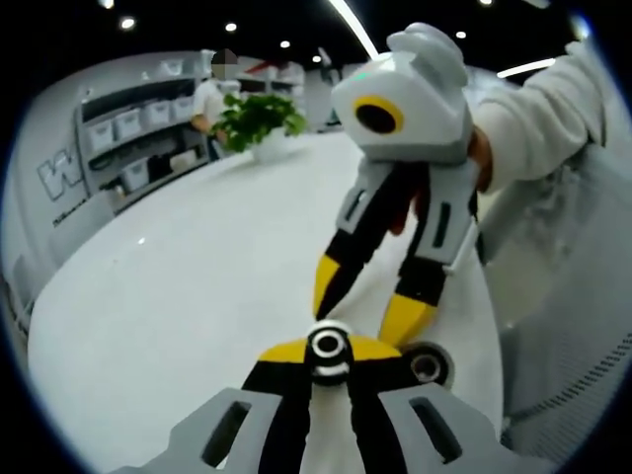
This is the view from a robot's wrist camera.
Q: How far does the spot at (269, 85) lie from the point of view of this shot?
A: 260.8 centimetres
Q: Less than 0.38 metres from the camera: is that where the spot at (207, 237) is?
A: Yes
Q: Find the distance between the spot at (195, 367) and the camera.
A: 12.2 centimetres
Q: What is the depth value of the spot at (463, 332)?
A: 12.9 centimetres
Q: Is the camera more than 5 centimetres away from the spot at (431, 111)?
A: Yes
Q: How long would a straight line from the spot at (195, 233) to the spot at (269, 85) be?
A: 347.1 centimetres
